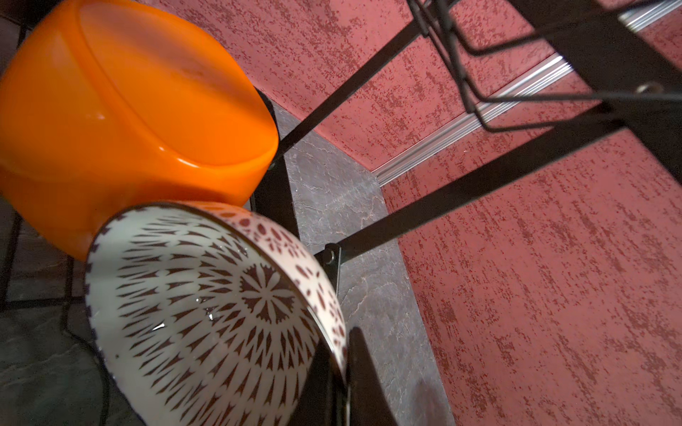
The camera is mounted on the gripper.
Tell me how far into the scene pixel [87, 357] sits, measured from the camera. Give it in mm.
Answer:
About 120 mm from the camera.
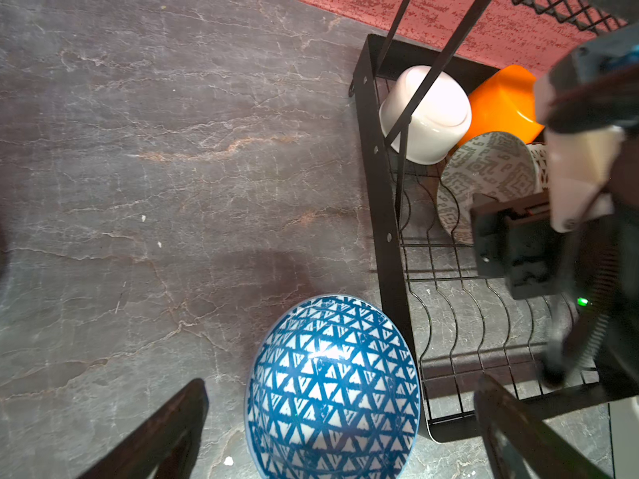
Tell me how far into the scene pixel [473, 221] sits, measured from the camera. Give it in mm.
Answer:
About 192 mm from the camera.
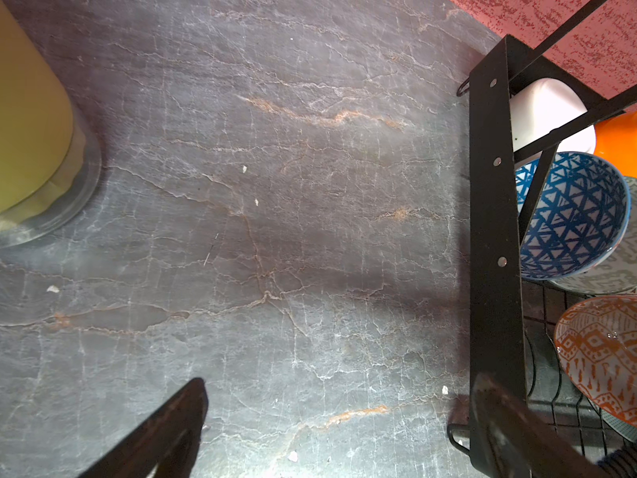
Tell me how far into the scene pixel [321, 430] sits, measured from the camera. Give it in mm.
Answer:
About 206 mm from the camera.
